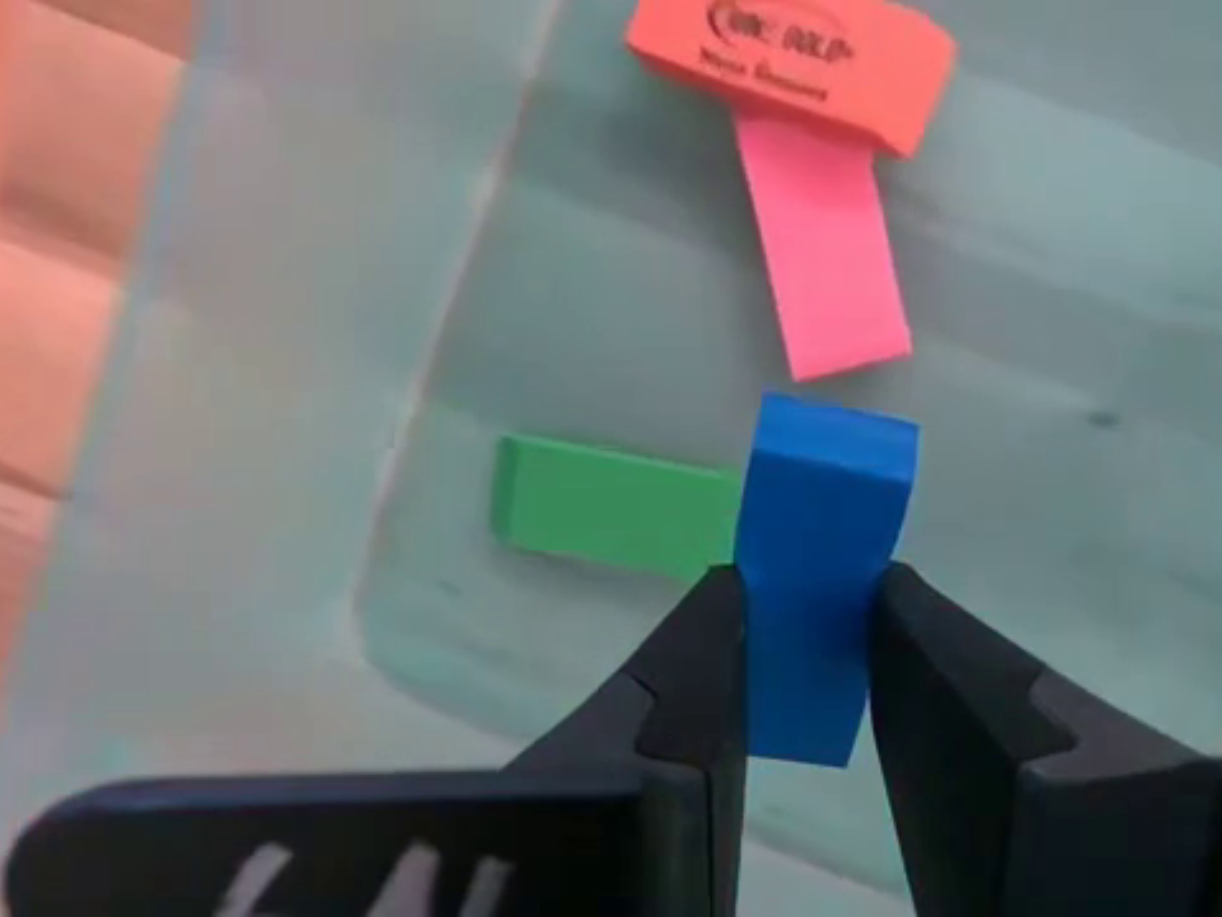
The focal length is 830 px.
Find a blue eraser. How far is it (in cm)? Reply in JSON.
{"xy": [836, 454], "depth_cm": 9.3}
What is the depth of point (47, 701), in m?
0.169
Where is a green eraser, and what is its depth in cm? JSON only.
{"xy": [627, 510], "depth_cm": 14.9}
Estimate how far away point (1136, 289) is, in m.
0.145
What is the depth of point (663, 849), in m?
0.045
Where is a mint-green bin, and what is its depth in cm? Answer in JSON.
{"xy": [1205, 202], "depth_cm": 14.2}
